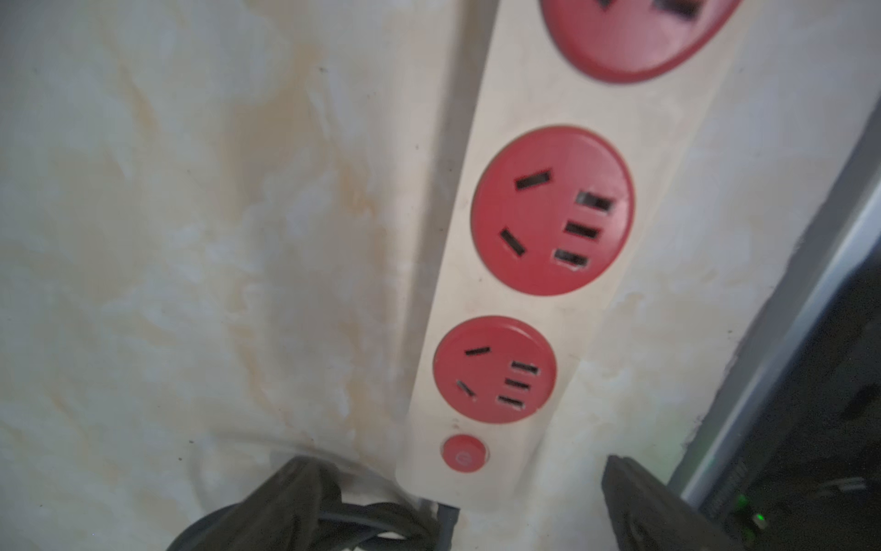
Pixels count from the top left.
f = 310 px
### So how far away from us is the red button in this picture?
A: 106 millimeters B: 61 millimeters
A

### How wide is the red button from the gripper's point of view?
16 millimeters

